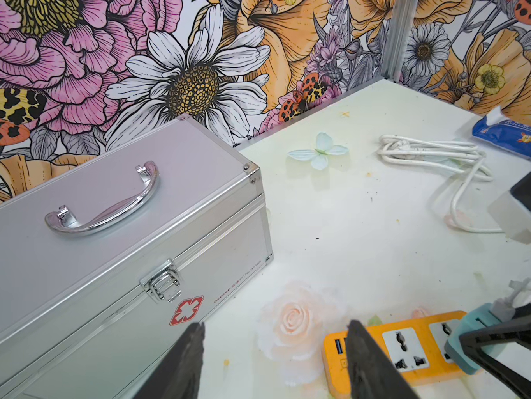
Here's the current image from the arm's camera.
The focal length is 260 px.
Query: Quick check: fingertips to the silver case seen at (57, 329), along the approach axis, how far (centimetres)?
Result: 6.4 centimetres
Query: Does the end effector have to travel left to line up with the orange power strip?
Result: nope
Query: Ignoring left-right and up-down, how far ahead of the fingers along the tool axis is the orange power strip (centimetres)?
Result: 11.1 centimetres
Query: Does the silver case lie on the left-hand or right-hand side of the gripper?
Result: left
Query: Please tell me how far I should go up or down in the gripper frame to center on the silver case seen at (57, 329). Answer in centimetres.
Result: 8.1 centimetres down
